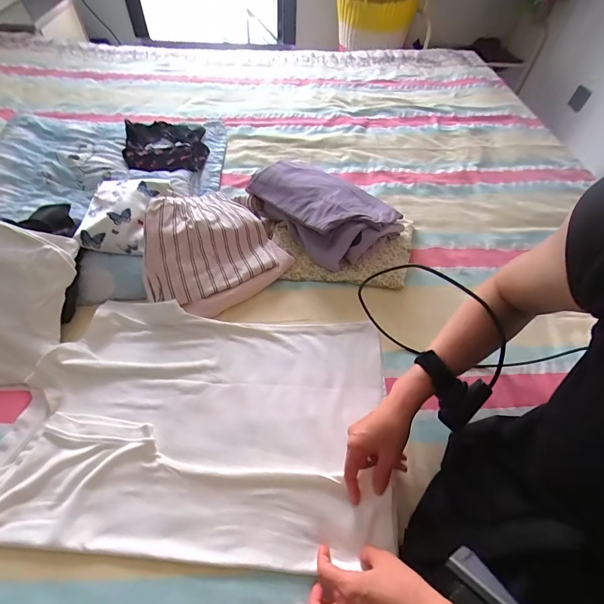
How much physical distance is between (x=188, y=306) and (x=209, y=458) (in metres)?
0.259

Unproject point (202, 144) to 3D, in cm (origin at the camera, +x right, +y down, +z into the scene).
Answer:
(-25.8, -41.1, 89.1)

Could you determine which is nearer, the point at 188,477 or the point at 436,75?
the point at 188,477

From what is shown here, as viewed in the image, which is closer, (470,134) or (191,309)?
(191,309)

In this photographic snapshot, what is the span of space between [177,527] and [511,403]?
52.0 centimetres

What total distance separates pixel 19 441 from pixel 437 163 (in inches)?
42.65

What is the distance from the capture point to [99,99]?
1063mm

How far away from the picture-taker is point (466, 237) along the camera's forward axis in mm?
761

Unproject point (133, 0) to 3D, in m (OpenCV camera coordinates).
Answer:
(-0.887, -1.583, 1.797)

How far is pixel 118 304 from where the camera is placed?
2.028ft

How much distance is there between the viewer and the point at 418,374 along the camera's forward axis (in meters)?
0.422

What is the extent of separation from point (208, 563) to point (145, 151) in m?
0.812

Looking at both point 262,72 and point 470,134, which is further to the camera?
point 262,72

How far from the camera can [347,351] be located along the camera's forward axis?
0.584 metres

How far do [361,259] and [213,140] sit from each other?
0.582 m

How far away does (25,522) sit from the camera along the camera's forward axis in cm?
42.5

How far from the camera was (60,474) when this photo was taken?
17.98 inches

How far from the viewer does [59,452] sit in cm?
47.0

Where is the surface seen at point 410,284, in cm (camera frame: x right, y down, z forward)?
(21.0, -3.4, 66.0)

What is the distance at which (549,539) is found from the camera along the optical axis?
1.036ft

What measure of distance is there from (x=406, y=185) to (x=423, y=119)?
1.191ft

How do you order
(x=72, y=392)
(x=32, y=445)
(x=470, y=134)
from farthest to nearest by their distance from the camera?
(x=470, y=134) > (x=72, y=392) > (x=32, y=445)

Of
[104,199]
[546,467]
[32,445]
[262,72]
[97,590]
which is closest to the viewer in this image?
[546,467]
